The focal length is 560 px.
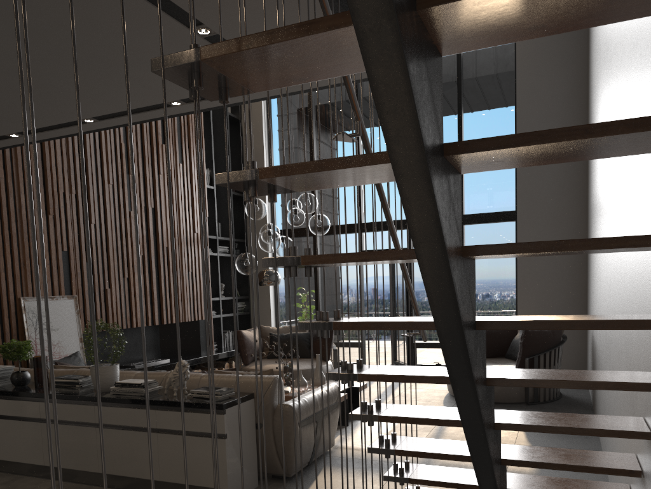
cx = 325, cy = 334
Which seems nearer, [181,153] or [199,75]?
[199,75]

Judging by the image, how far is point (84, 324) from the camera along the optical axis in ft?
21.6

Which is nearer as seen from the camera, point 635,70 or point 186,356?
point 635,70

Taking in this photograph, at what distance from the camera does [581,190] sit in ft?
26.3

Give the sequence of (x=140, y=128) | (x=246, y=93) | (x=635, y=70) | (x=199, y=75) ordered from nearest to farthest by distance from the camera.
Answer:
(x=199, y=75), (x=246, y=93), (x=635, y=70), (x=140, y=128)

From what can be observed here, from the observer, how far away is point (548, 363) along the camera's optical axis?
6560 millimetres

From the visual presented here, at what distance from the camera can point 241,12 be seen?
241 cm

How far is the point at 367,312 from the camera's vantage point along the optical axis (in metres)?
2.46

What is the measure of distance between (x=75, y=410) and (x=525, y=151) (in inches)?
154

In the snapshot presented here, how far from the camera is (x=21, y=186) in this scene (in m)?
5.78

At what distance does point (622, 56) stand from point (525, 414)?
2187mm

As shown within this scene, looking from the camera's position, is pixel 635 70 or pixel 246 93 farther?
pixel 635 70

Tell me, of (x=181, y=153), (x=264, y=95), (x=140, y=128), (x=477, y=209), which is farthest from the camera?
(x=477, y=209)

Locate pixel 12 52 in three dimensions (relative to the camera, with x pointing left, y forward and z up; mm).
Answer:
(1534, 2726, 1383)

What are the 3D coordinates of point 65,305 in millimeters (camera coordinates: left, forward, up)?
(2933, 6270, 337)

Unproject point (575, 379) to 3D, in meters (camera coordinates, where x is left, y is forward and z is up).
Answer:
(-0.85, 1.90, -0.15)

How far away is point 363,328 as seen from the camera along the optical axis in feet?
6.27

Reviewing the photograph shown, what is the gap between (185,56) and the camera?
1.26 metres

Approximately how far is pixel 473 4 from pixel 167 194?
24.5 ft

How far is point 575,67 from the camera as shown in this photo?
25.9 ft

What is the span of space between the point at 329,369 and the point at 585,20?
679cm

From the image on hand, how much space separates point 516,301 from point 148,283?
18.0 feet

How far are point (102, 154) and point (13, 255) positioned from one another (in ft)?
6.00
